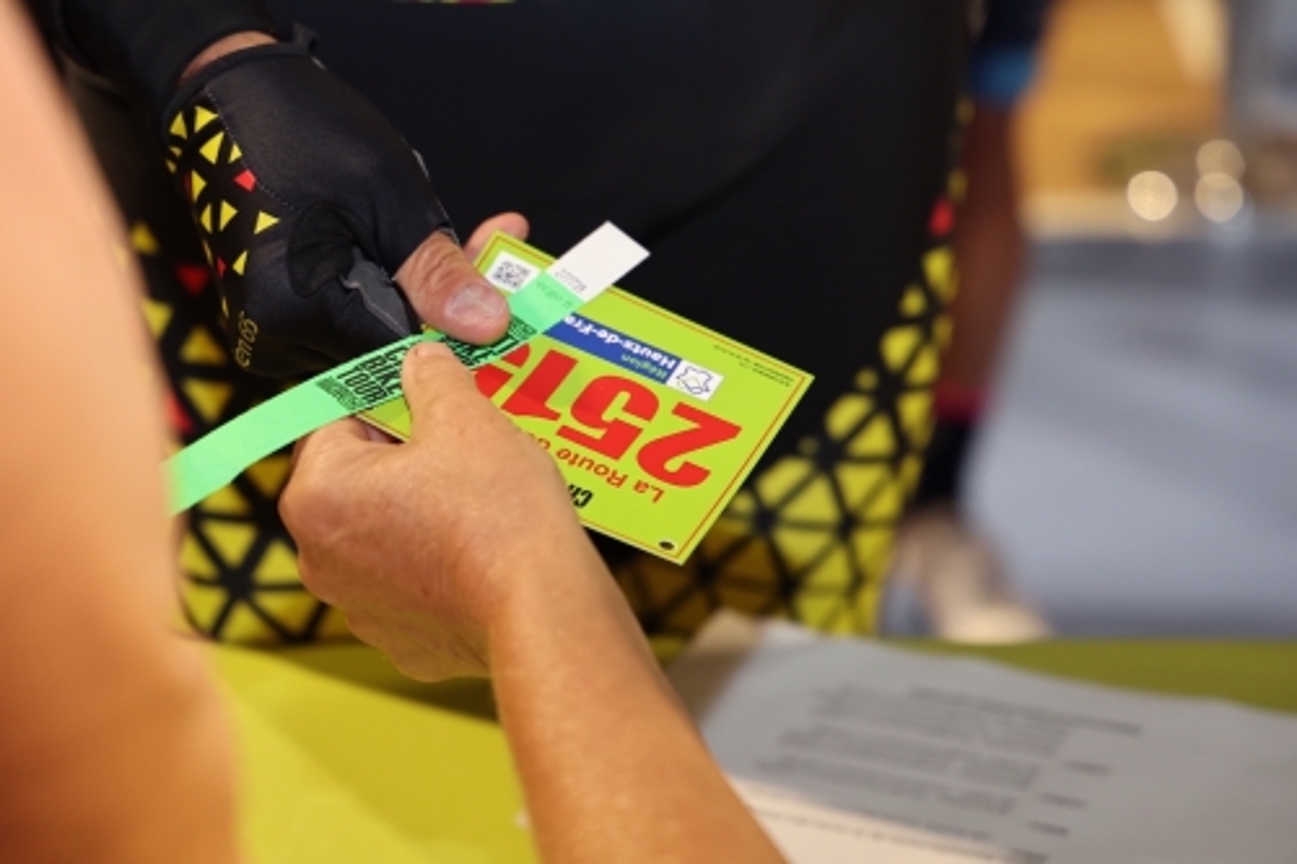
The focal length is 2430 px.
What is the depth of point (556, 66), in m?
1.02
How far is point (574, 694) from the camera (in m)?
0.78
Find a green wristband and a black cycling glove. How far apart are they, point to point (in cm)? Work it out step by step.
Green wristband: at (387, 369), depth ≈ 87.8 cm
Black cycling glove: at (299, 206), depth ≈ 89.9 cm
Difference across the image ≈ 7.0 cm
Depth difference = 89.9 - 87.8 = 2.1 cm
Straight-line distance = √(difference across the image² + depth difference²) = √(7.0² + 2.1²) = 7.3 cm
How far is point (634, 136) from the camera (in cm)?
103.3
